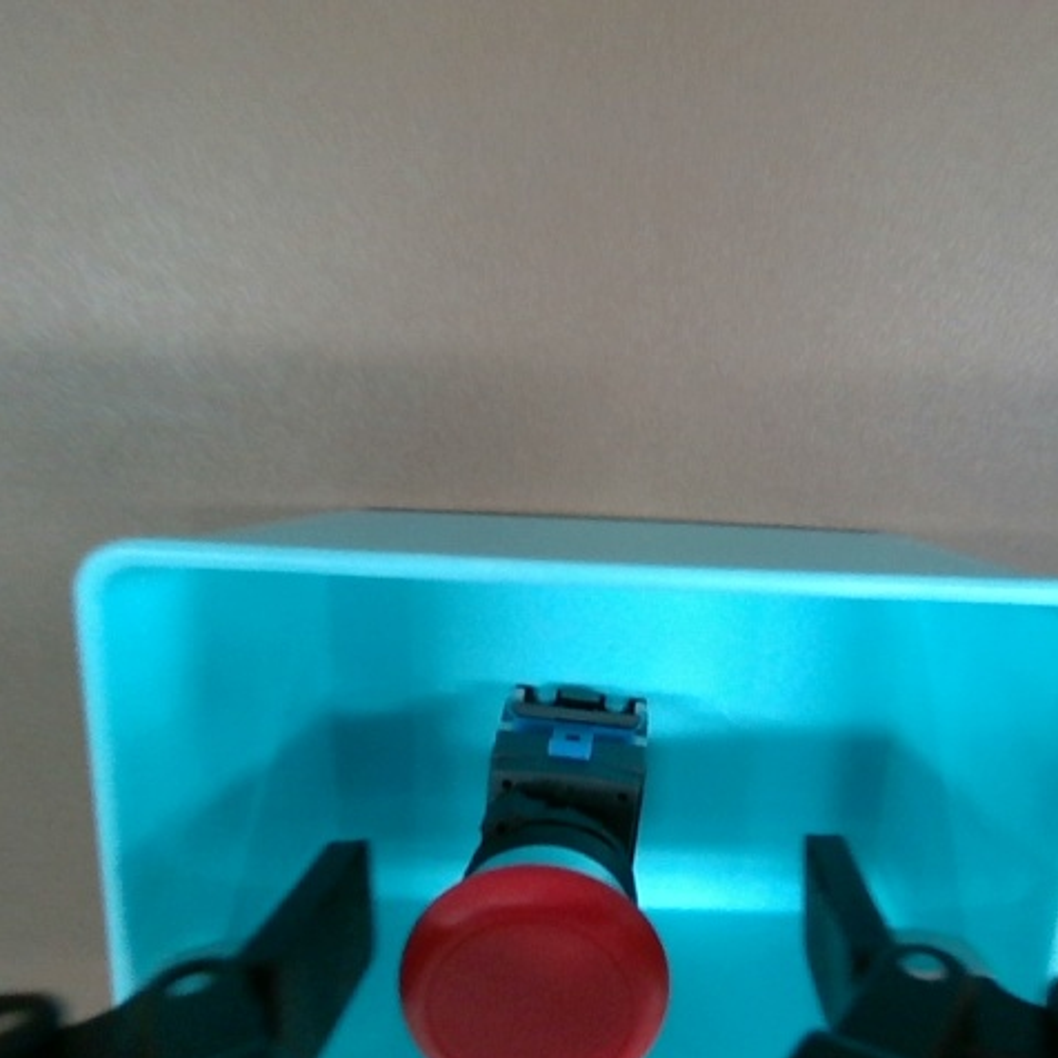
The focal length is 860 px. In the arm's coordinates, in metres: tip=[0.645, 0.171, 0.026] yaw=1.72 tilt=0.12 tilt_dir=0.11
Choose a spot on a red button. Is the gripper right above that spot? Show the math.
Red button: at (534, 990)
Going straight down, the gripper lands at: (590, 868)
Offset right in the picture: about -0.004 m
Offset up in the picture: about 0.011 m (as if seen from straight overhead; perspective puts the point's pixel below the landing spot)
Picture right, in the arm's axes = (cos(yaw), sin(yaw)) = (cos(1.72), sin(1.72)) = (-0.149, 0.989)
Picture up, in the arm's axes = (-sin(yaw), cos(yaw)) = (-0.989, -0.149)
Move = offset right * picture right + offset up * picture up = -0.004 * (-0.149, 0.989) + 0.011 * (-0.989, -0.149) = (-0.010, -0.006) m
New position = tip + move = (0.645, 0.171) + (-0.010, -0.006) = (0.635, 0.165) m
Distance to move = sqrt((-0.010)^2 + (-0.006)^2) = 0.012 m
Lined up (within 0.02 m)? 0.012 < 0.02, so yes
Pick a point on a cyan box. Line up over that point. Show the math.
Cyan box: at (172, 734)
Going straight down, the gripper lands at: (590, 868)
Offset right in the picture: about -0.062 m
Offset up in the picture: about 0.040 m
Picture right, in the arm's axes = (cos(yaw), sin(yaw)) = (cos(1.72), sin(1.72)) = (-0.149, 0.989)
Picture up, in the arm's axes = (-sin(yaw), cos(yaw)) = (-0.989, -0.149)
Move = offset right * picture right + offset up * picture up = -0.062 * (-0.149, 0.989) + 0.040 * (-0.989, -0.149) = (-0.030, -0.067) m
New position = tip + move = (0.645, 0.171) + (-0.030, -0.067) = (0.615, 0.104) m
Distance to move = sqrt((-0.030)^2 + (-0.067)^2) = 0.073 m
Lined up already (within 0.02 m)? 0.073 >= 0.02, so no
